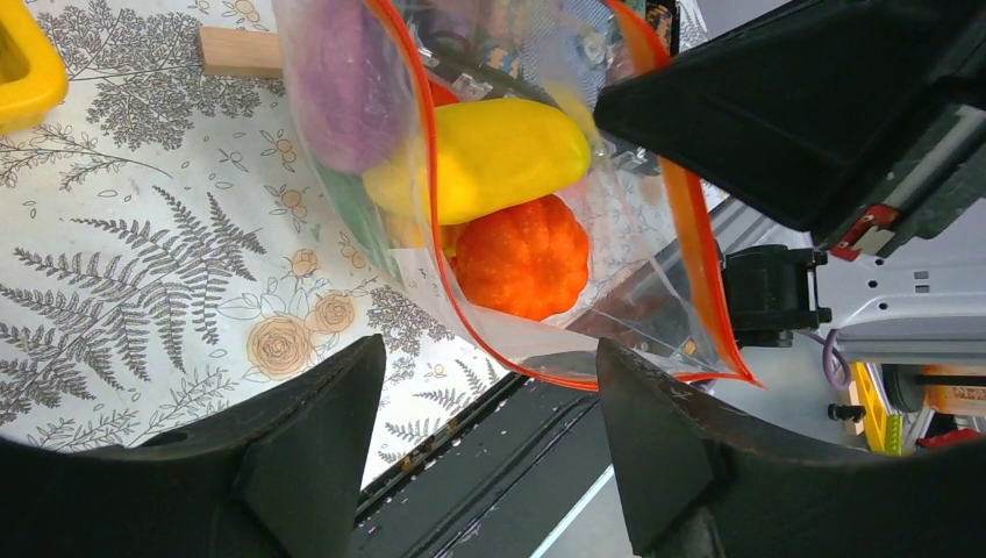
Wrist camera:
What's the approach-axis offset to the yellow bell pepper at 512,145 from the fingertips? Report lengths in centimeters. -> 12.1 centimetres
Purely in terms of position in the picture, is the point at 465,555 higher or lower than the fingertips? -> lower
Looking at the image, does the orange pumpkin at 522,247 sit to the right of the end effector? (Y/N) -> Y
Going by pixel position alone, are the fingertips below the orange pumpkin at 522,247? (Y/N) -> Y
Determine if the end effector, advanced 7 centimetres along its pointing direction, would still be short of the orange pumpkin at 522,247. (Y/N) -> Y
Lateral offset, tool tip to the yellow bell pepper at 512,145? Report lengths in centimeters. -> right by 1.0 centimetres
